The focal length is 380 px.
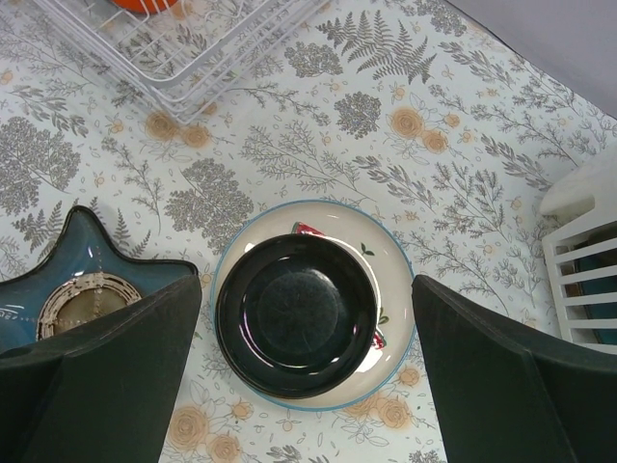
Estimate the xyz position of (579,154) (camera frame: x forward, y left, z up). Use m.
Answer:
(0.463, -0.335, 0.100)

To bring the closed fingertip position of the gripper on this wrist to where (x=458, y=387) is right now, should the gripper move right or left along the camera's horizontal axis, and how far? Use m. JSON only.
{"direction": "right", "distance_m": 0.042}

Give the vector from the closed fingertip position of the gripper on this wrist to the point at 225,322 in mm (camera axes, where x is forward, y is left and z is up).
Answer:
(203, 77, -62)

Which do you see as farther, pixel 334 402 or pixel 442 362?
pixel 334 402

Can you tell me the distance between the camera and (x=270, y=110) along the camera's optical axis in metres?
0.449

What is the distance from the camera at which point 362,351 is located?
0.349 meters

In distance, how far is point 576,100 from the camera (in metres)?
0.481

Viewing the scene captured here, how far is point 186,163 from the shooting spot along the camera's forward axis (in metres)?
0.427

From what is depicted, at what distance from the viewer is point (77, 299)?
378 millimetres

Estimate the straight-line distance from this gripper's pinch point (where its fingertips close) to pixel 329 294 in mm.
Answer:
224

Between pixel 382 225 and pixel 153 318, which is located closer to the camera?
pixel 153 318

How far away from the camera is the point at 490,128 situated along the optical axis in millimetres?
463

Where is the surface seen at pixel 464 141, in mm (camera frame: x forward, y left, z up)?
(457, -188, 114)

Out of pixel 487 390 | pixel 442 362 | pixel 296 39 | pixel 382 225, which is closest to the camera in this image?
pixel 487 390

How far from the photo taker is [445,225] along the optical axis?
431 mm

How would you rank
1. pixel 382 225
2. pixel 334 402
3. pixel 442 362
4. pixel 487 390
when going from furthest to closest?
pixel 382 225
pixel 334 402
pixel 442 362
pixel 487 390

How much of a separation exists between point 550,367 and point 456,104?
0.467 m

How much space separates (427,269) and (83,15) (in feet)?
1.687

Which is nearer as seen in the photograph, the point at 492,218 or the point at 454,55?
the point at 492,218

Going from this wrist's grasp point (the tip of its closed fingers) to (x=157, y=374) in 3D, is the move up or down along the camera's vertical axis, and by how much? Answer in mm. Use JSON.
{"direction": "down", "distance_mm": 21}

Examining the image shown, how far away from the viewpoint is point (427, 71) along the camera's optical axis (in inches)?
18.73

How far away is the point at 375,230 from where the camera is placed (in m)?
0.396

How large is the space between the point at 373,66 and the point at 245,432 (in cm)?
44.2

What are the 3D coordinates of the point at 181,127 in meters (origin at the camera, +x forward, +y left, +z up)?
(0.437, 0.147, 0.125)

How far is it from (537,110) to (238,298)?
0.432 meters

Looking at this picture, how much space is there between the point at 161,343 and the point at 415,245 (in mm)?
352
